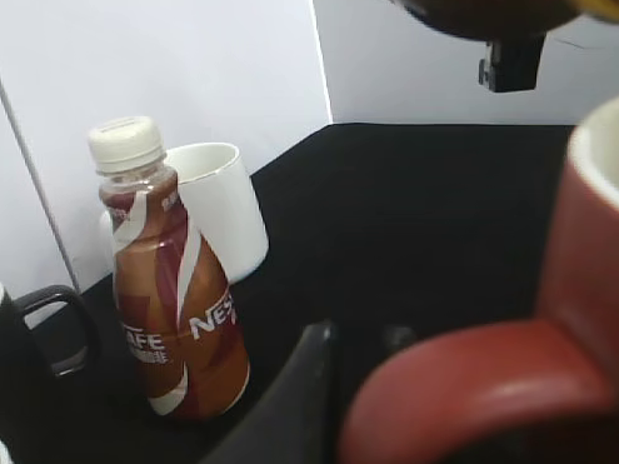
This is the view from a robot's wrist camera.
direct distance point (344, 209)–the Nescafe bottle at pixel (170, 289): 0.261 m
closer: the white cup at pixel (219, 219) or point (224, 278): point (224, 278)
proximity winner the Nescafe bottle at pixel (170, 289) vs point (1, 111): the Nescafe bottle at pixel (170, 289)
